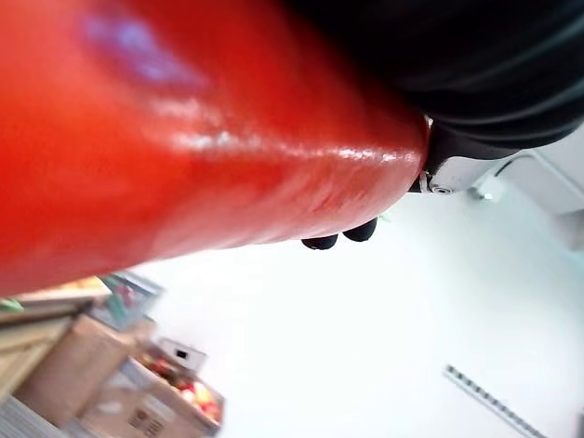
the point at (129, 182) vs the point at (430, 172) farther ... the point at (430, 172)
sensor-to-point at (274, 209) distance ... 0.087 metres
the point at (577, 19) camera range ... 0.049 metres
